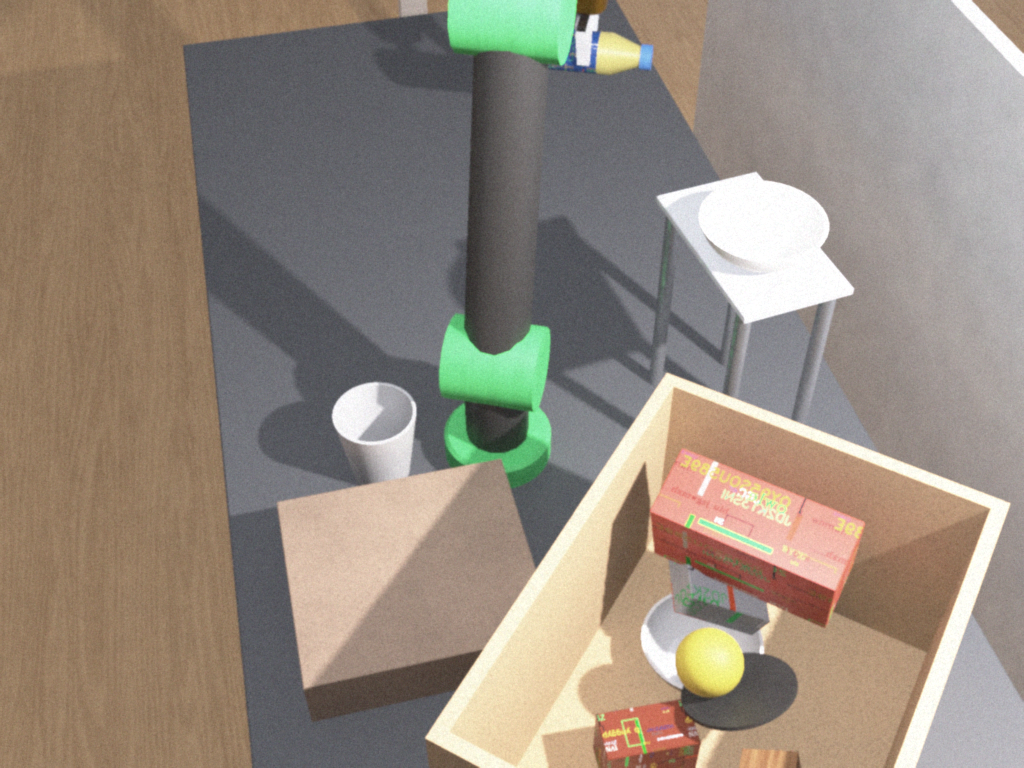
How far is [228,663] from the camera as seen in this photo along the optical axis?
2.008m

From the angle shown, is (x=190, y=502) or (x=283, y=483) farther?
(x=190, y=502)

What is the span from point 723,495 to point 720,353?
1.315ft

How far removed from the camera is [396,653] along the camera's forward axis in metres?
1.076

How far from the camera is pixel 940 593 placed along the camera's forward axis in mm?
1075

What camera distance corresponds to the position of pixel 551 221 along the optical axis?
1.580 metres

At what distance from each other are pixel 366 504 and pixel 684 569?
315 mm

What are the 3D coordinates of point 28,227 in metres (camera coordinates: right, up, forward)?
(-1.097, 0.355, 2.788)

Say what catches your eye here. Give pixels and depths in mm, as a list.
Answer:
- ball (709, 662): 996 mm

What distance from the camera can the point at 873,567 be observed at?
1097 mm

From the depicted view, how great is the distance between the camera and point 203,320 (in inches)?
101.22

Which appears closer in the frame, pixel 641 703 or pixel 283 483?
pixel 641 703

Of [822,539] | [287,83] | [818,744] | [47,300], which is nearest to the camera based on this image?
[822,539]

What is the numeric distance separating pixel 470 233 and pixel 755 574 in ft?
1.302

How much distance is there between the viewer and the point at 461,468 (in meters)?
1.220

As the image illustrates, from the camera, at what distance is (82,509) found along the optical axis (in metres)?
2.230

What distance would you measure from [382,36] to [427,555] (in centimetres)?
102.7

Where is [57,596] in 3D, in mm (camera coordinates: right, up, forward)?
(-777, -363, 2101)
